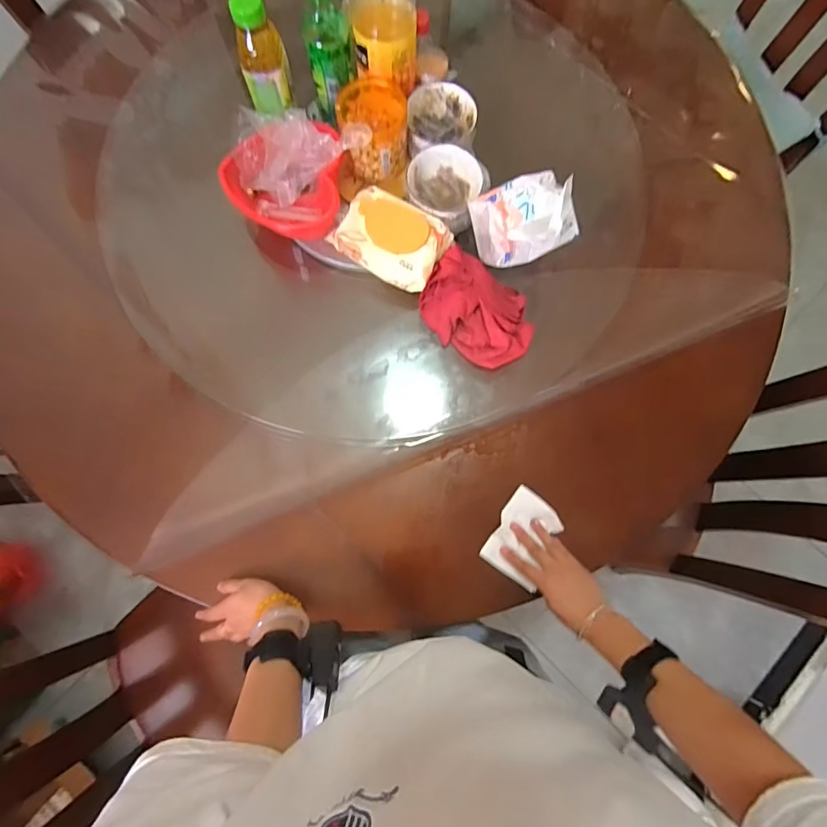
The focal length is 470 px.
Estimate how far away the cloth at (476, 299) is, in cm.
66.4
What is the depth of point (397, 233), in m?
0.642
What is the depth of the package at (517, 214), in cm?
64.6
